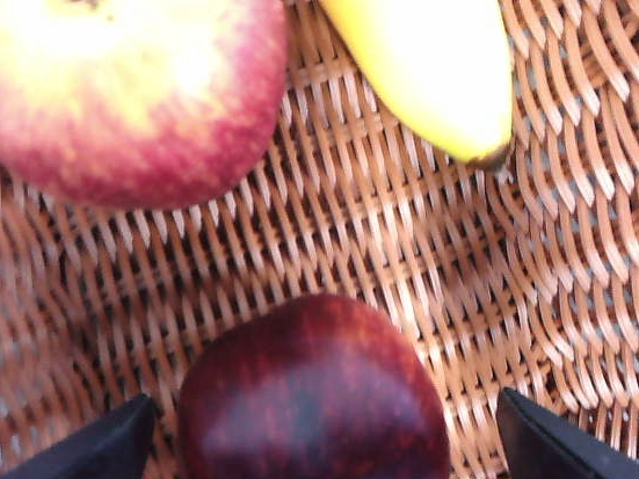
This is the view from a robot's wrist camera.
(1) Suppose a robot drags the red-yellow apple a little to the right. Relative to the image, is that toward the centre or away from the centre?
A. toward the centre
B. away from the centre
Solution: A
(2) If I put my fingers on the right side of the plum, from the camera's view, are they between the plum and the red-yellow apple?
A. yes
B. no
Solution: B
